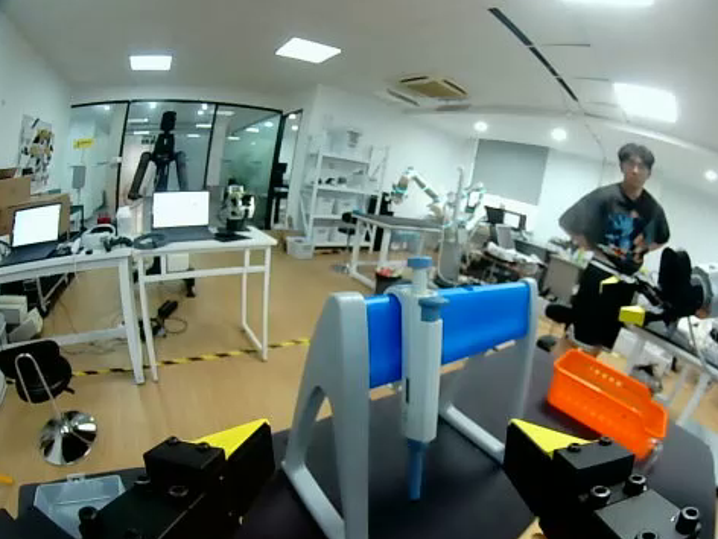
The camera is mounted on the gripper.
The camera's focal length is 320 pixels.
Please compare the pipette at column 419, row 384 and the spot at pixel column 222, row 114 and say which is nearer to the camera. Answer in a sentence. Depth-wise, of the pipette at column 419, row 384 and the spot at pixel column 222, row 114, the nearer is the pipette at column 419, row 384.
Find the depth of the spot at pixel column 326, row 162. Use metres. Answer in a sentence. The camera is separated from the spot at pixel column 326, row 162 by 4.66 m.
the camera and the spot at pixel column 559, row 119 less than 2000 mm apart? no
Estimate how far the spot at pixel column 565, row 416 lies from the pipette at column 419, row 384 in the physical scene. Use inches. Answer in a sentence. The vector from the pipette at column 419, row 384 to the spot at pixel column 565, row 416 has a length of 20 in.
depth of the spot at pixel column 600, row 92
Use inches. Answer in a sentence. Along the camera's viewing axis, the spot at pixel column 600, row 92 is 86 in out.
